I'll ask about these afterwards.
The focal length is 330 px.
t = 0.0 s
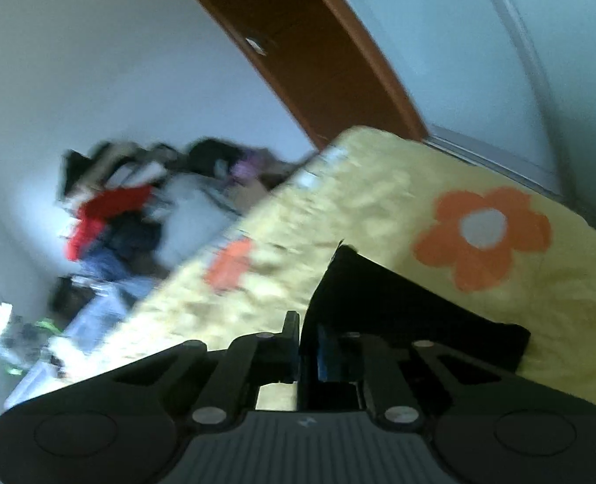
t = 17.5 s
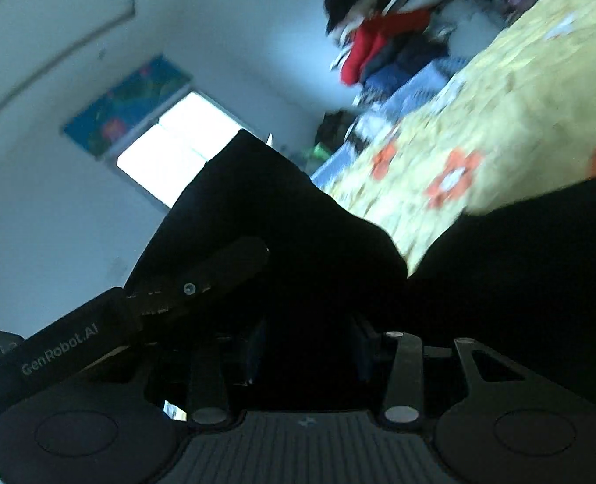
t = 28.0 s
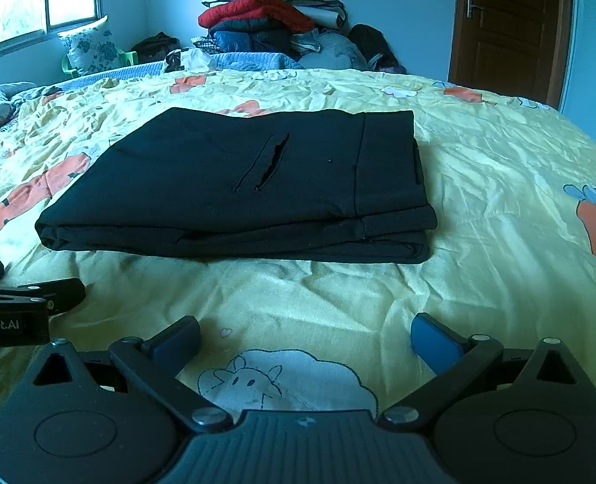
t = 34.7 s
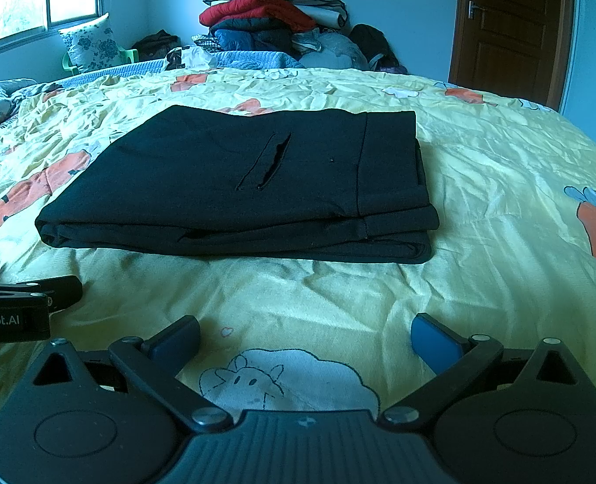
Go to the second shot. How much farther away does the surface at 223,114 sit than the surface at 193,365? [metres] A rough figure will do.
2.7 metres
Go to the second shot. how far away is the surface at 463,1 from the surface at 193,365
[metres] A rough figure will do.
2.1 metres
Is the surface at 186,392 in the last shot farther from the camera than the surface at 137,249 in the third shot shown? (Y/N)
N
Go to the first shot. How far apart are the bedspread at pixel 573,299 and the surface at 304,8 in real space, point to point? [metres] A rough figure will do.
2.2 metres
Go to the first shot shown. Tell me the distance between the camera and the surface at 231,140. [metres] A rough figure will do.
2.2 metres
